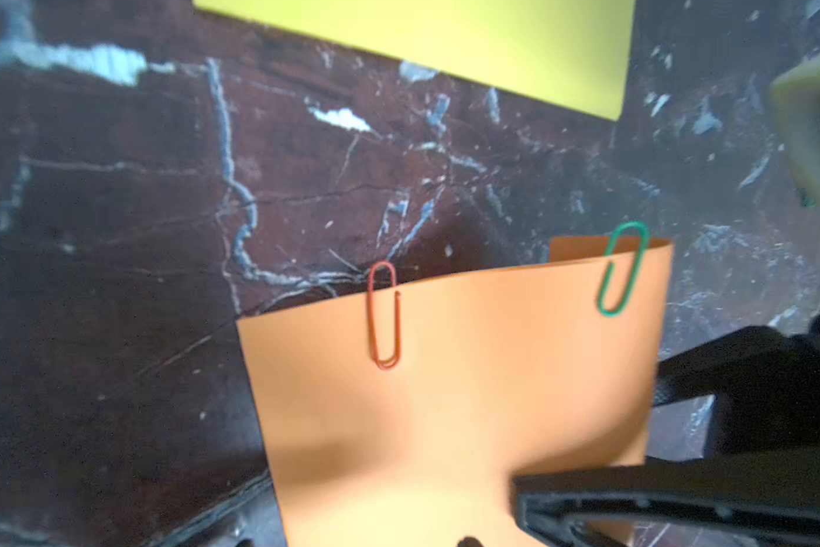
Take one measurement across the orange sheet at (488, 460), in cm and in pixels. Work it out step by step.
Actual size ≈ 11.1 cm
Edge pixels: (268, 460), (641, 460)
Apparent size = 641 - 268 = 373 px
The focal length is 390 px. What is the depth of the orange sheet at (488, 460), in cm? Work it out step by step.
Depth = focal length * actual size / apparent size = 390 * 11.1 / 373 = 11.6 cm
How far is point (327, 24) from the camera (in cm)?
9.3
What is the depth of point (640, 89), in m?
0.15
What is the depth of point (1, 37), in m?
0.07
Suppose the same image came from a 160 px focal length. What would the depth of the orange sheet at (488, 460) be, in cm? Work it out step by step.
Depth = focal length * actual size / apparent size = 160 * 11.1 / 373 = 4.8 cm
